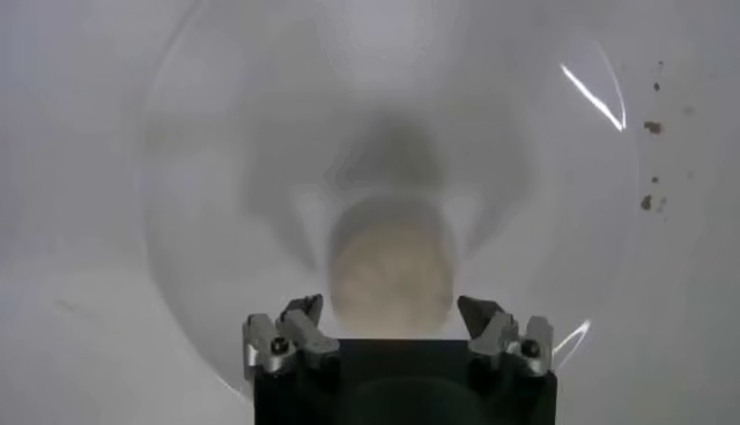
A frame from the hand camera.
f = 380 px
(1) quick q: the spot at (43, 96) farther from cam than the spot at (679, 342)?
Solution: no
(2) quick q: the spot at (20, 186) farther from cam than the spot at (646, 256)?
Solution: no
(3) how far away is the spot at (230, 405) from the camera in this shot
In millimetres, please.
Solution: About 252 mm.
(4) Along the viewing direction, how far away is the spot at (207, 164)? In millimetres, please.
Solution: Depth: 231 mm.
